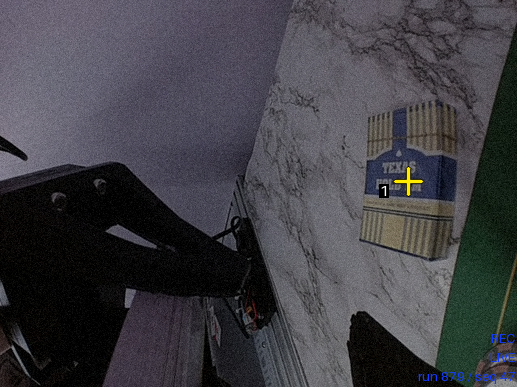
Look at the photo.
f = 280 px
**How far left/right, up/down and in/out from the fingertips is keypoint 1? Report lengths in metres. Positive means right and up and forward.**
(0.091, 0.028, 0.073)

